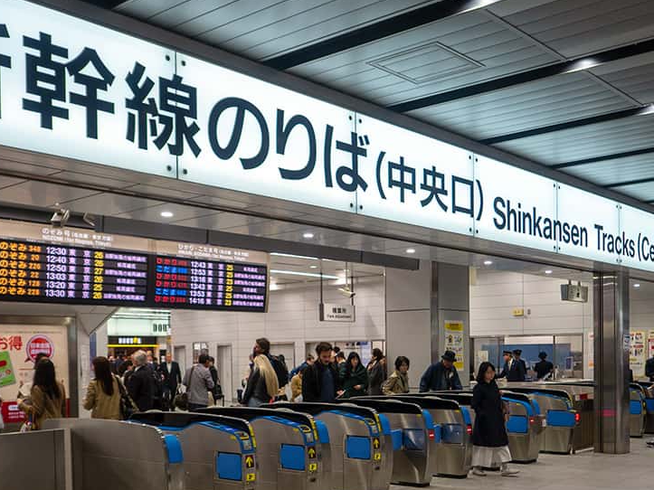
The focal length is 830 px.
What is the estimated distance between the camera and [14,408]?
11.0m

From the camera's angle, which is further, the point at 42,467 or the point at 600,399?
the point at 600,399

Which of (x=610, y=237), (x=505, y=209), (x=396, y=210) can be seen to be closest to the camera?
(x=396, y=210)

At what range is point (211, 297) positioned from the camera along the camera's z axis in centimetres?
994

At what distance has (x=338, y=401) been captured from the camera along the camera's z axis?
987 centimetres

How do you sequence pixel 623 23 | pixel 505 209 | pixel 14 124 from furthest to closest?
pixel 505 209 > pixel 623 23 > pixel 14 124

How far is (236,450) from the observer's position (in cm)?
724

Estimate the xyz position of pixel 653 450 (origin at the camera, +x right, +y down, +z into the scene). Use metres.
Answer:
(4.94, 3.11, 12.29)

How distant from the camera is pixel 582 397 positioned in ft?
40.8

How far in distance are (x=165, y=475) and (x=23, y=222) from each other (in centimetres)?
332

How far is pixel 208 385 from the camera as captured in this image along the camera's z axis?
1256 centimetres

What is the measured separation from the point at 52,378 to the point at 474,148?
15.6 ft

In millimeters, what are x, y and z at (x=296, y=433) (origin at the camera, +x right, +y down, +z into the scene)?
(-291, 1793, 7857)

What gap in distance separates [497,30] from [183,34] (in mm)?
2014

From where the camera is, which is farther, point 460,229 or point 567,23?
point 460,229

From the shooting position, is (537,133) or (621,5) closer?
(621,5)

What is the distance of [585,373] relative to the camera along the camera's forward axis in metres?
19.2

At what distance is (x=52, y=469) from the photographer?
7.37 metres

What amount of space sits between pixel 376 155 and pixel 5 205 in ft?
16.1

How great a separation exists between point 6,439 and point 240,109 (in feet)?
12.1

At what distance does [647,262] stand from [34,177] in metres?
8.76

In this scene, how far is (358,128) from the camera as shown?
21.6ft

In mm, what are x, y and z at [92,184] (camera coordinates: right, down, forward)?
(-1495, -384, 5368)
